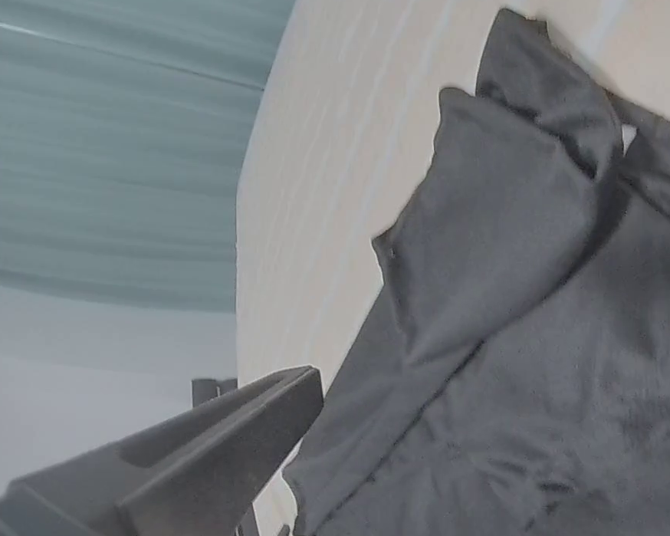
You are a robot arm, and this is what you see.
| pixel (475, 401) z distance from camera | 19.2 cm |
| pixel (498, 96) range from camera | 17.3 cm |
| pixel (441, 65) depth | 25.3 cm |
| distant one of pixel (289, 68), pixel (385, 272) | pixel (289, 68) |
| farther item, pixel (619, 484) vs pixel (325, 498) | pixel (325, 498) |
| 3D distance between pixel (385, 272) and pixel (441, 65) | 15.1 cm |
